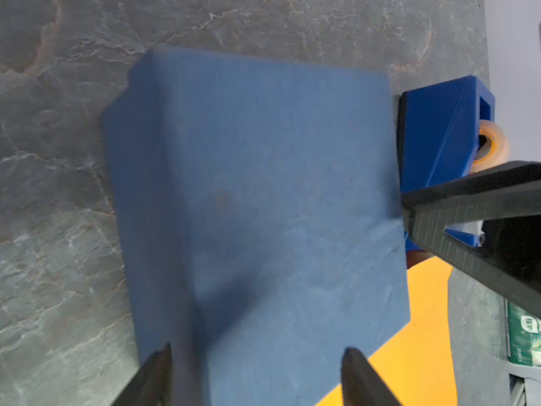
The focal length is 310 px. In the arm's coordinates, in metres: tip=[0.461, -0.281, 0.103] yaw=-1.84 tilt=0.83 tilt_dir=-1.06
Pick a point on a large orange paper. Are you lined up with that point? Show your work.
Large orange paper: pixel (412, 363)
Going straight down, the gripper lands at: (228, 361)
Error right in the image: about 0.291 m
Error up in the image: about -0.100 m
Image right, in the arm's axes = (cos(yaw), sin(yaw)) = (cos(-1.84), sin(-1.84)) = (-0.266, -0.964)
Image up, in the arm's axes = (-sin(yaw), cos(yaw)) = (0.964, -0.266)
Move = error right * image right + error up * image up = 0.291 * (-0.266, -0.964) + (-0.100) * (0.964, -0.266) = (-0.174, -0.254) m
Target = tip + move = (0.461, -0.281) + (-0.174, -0.254) = (0.287, -0.535) m
Length of the move = sqrt((-0.174)^2 + (-0.254)^2) = 0.308 m
Lined up (within 0.02 m)? 0.308 >= 0.02, so no
